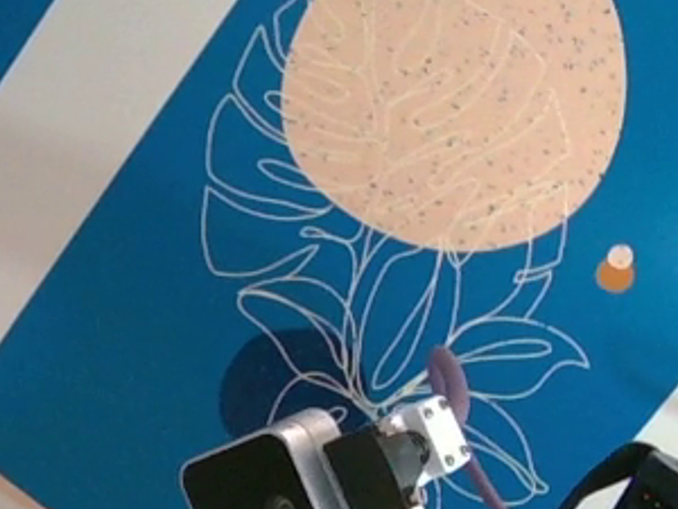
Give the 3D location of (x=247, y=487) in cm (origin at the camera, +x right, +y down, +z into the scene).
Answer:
(-2.3, 6.0, 22.4)

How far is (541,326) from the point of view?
66.1cm

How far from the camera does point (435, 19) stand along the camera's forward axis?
660mm

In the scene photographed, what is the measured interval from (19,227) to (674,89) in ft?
1.56

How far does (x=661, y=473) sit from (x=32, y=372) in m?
0.51

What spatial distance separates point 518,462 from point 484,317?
0.11 metres

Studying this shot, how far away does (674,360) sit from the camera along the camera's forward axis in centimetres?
66.4

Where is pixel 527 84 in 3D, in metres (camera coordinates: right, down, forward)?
(0.129, -0.116, 0.662)

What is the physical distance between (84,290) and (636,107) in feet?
1.35

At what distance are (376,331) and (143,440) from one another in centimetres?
19.2

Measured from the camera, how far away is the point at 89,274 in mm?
651

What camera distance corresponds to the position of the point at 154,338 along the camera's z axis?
0.65 m

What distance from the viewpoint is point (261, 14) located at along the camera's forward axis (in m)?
0.66

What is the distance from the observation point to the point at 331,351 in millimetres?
656

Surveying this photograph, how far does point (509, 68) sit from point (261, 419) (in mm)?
304

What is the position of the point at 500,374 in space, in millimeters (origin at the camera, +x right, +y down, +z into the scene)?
(115, 88, 660)

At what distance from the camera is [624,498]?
0.858ft

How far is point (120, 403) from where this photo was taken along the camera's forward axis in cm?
65.1
